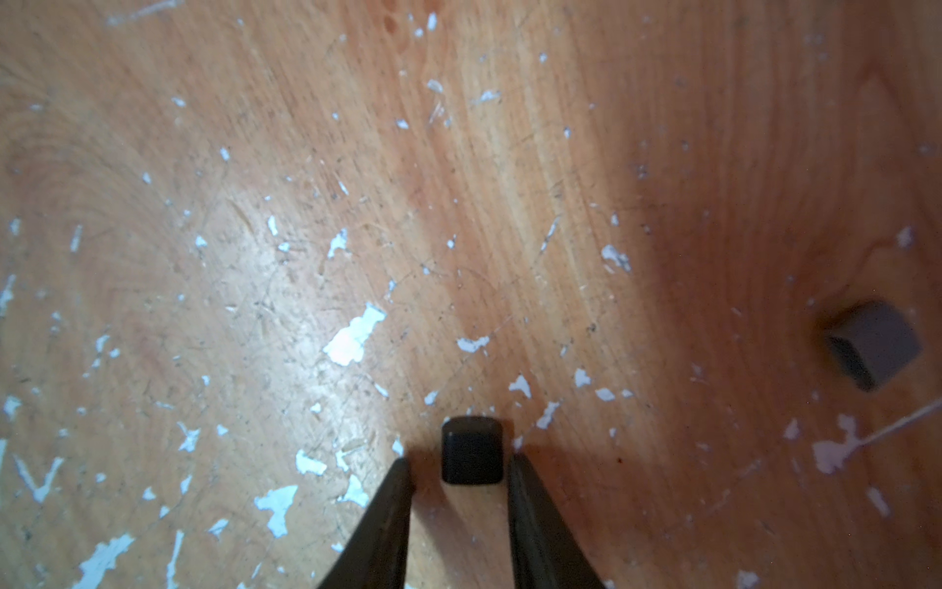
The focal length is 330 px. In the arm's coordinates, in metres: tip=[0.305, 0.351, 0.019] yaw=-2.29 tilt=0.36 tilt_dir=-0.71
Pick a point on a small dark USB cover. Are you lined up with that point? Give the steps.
Small dark USB cover: at (472, 450)
Spot straight below the gripper: (463, 476)
Offset right in the image ≈ 0.002 m
Offset up in the image ≈ 0.008 m
Image right, in the arm's axes = (cos(yaw), sin(yaw)) = (cos(-2.29), sin(-2.29)) = (-0.659, -0.752)
Image up, in the arm's axes = (-sin(yaw), cos(yaw)) = (0.752, -0.659)
Move = offset right * image right + offset up * image up = 0.002 * (-0.659, -0.752) + 0.008 * (0.752, -0.659) = (0.005, -0.007) m
New position = tip + move = (0.305, 0.351) + (0.005, -0.007) = (0.310, 0.344) m
Length of the move = sqrt(0.005^2 + (-0.007)^2) = 0.009 m
Lined up (within 0.02 m)? 0.009 < 0.02, so yes
